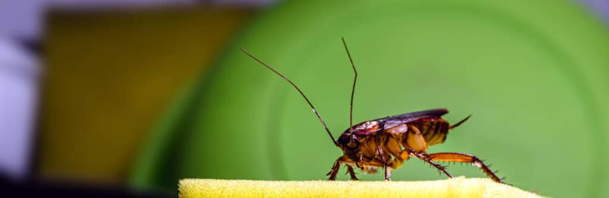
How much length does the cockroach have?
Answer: 3 inches
